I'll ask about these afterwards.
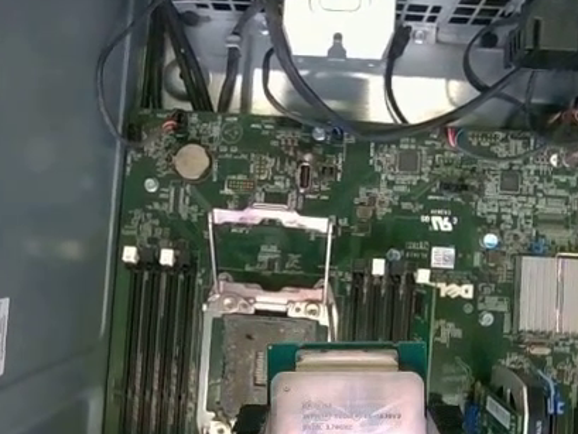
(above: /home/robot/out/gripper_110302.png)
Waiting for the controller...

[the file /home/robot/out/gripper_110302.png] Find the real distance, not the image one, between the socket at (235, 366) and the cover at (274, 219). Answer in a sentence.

The distance is about 85 mm.

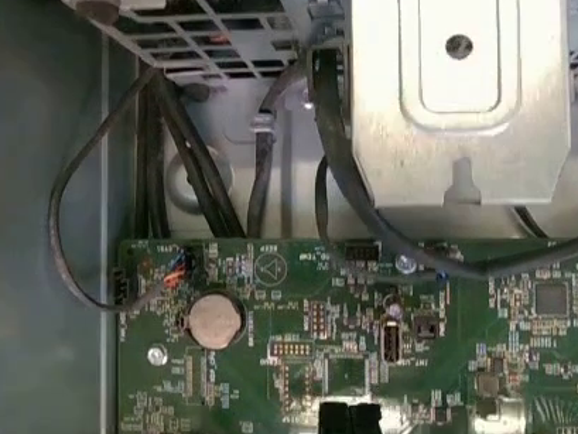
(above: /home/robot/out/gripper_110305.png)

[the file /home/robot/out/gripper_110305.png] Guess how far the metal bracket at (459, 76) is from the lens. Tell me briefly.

123 mm from the camera.

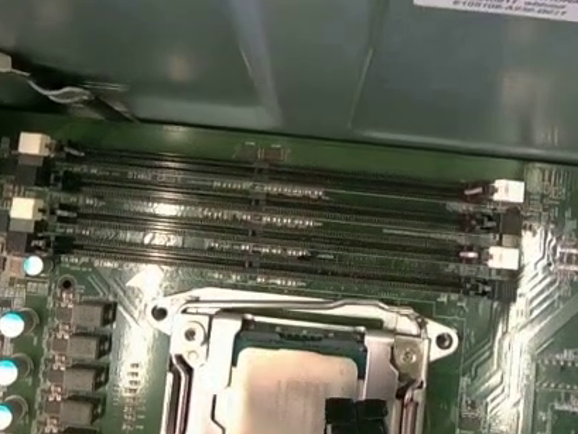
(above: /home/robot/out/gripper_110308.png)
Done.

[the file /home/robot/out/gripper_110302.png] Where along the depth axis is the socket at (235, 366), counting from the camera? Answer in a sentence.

It's 316 mm away.

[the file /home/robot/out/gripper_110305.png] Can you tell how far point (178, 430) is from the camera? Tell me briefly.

Roughly 217 mm from the viewpoint.

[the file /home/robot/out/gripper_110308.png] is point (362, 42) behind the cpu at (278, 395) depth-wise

no

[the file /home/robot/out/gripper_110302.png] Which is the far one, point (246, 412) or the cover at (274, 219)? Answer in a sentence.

I think the cover at (274, 219).

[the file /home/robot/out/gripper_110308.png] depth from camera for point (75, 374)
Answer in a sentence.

That's 181 mm.

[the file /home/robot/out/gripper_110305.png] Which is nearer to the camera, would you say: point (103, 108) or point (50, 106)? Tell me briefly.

Should be point (50, 106).

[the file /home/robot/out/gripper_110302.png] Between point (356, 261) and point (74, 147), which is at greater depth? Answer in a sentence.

It would be point (356, 261).

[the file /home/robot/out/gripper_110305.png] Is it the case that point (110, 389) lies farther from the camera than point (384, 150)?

yes

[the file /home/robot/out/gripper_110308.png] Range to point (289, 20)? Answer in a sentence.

Its depth is about 101 mm.

